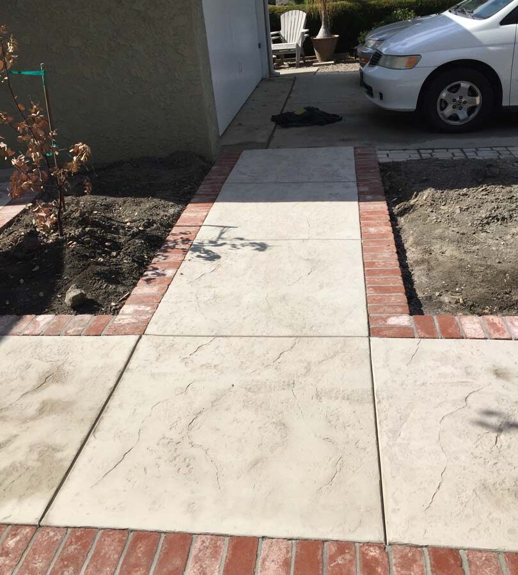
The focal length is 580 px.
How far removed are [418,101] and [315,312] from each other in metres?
4.85

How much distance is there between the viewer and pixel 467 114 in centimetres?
762

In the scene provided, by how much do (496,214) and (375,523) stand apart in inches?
137

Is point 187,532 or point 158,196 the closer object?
point 187,532

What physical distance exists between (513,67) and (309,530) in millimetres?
6715

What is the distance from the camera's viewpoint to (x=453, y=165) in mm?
6234

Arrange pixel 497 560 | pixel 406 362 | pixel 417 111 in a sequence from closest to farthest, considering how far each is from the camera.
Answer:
1. pixel 497 560
2. pixel 406 362
3. pixel 417 111

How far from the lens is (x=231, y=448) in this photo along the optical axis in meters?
2.90

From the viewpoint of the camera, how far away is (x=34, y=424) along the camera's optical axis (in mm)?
3146

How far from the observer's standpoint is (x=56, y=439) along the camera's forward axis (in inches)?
120

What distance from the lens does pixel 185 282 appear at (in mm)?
4457

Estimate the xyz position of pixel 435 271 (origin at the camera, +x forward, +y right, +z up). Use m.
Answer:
(4.44, 1.35, 0.12)

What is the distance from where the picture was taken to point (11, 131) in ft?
24.5

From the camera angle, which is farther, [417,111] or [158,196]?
[417,111]

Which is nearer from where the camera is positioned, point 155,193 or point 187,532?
point 187,532

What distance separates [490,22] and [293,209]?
3.91m

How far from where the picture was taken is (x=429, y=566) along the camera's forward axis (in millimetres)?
2277

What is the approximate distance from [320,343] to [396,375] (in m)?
0.54

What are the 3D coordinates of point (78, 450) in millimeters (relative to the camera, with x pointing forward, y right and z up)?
(2955, -917, -832)

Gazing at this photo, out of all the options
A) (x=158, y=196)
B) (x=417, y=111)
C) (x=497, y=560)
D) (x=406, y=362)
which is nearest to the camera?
(x=497, y=560)

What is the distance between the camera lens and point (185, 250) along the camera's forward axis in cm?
499

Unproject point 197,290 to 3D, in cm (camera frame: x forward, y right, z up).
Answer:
(434, -46, -2)

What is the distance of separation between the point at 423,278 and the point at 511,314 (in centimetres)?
74
